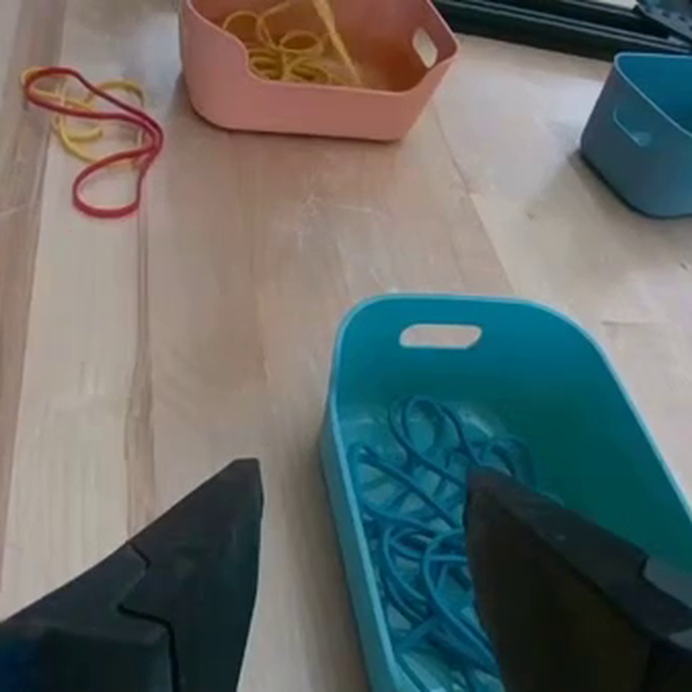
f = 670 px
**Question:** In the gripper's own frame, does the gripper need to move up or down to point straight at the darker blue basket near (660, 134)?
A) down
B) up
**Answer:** B

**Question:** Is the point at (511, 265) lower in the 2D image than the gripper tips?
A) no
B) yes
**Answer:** A

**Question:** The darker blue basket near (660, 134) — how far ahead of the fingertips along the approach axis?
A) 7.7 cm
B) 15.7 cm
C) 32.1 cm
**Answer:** C

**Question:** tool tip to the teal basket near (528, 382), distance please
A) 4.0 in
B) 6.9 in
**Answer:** B

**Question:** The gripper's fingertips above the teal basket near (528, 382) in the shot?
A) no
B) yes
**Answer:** A

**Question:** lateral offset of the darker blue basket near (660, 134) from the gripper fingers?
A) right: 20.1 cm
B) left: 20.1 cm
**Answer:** A

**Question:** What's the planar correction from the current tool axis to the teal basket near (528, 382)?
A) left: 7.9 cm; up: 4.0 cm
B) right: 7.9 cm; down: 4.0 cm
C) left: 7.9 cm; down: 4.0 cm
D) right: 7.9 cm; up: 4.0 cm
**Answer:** B

